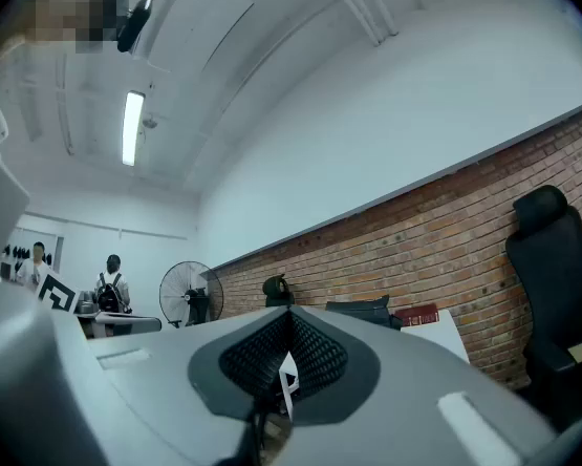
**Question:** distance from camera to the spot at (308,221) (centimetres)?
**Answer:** 107.3 cm

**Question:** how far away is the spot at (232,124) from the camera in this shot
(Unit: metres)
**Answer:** 1.716 m

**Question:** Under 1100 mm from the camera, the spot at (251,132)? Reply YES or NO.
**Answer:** NO

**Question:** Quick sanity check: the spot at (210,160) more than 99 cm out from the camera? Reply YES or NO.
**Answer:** YES

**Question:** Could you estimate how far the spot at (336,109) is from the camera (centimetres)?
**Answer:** 96.0 cm

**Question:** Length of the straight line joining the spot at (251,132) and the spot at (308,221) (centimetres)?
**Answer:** 155.0 cm

